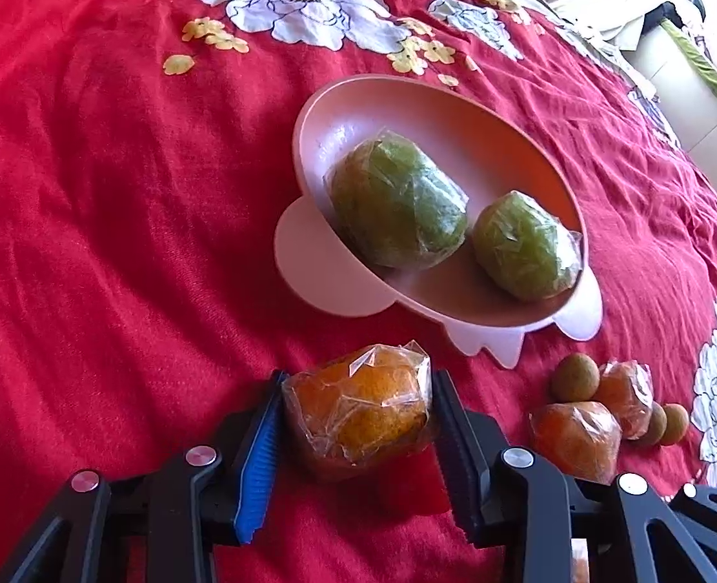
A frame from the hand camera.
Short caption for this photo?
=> Gripper holding plastic-wrapped orange fruit
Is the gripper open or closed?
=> Partly open, around an orange fruit
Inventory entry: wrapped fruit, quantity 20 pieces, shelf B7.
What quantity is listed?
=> The listed quantity is 20 pieces.
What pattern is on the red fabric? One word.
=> Floral
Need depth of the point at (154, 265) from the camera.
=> 12.3 centimetres
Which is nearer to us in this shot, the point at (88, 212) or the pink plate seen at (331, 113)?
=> The point at (88, 212)
